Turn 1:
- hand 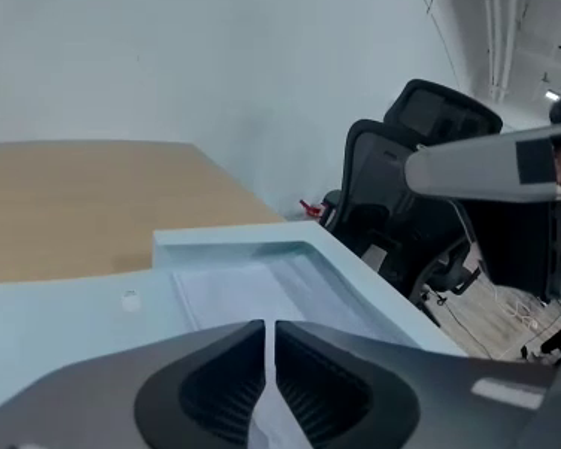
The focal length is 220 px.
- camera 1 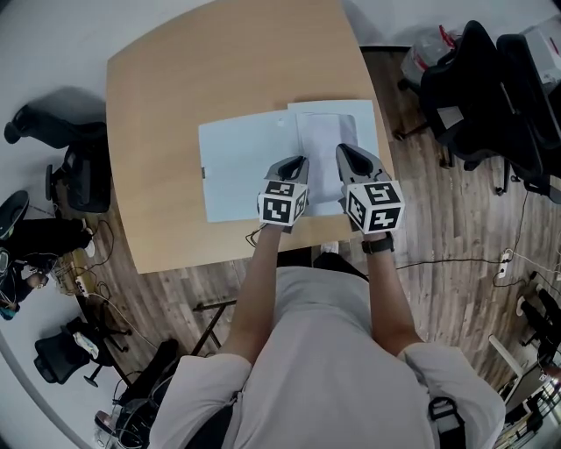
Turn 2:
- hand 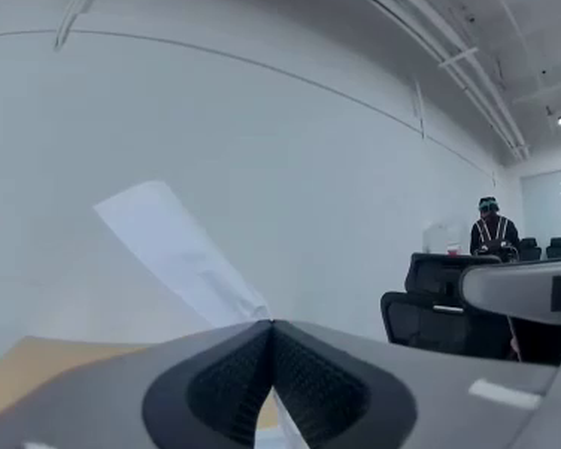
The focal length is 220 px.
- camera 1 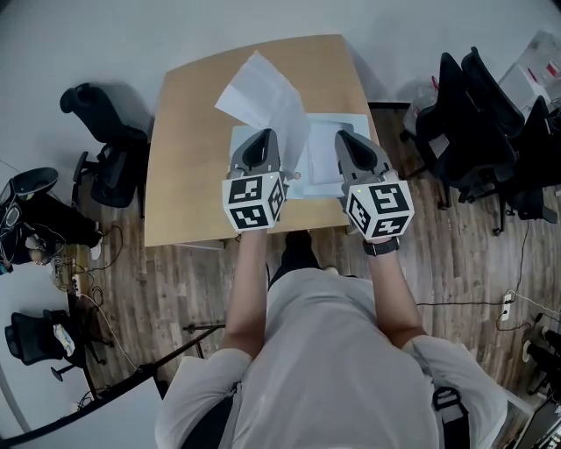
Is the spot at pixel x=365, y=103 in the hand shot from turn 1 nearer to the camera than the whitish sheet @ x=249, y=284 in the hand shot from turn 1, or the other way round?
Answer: Comparing the whitish sheet @ x=249, y=284 in the hand shot from turn 1 with the spot at pixel x=365, y=103 in the hand shot from turn 1, the nearer to the camera is the whitish sheet @ x=249, y=284 in the hand shot from turn 1.
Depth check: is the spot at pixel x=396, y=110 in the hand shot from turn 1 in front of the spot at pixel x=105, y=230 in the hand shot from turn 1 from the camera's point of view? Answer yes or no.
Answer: No.
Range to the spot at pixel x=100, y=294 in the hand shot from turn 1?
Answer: The z-distance from the camera to the spot at pixel x=100, y=294 in the hand shot from turn 1 is 0.20 meters.
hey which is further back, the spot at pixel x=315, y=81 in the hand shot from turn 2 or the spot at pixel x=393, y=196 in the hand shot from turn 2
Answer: Of the spot at pixel x=315, y=81 in the hand shot from turn 2 and the spot at pixel x=393, y=196 in the hand shot from turn 2, the one sitting further away is the spot at pixel x=393, y=196 in the hand shot from turn 2.
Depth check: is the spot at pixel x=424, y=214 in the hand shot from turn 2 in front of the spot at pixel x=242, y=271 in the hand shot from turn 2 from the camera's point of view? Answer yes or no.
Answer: No.
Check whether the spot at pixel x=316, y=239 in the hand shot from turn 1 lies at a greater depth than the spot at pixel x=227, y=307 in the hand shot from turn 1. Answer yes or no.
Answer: Yes.
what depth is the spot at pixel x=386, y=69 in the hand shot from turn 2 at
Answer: The z-distance from the camera to the spot at pixel x=386, y=69 in the hand shot from turn 2 is 1.68 meters.
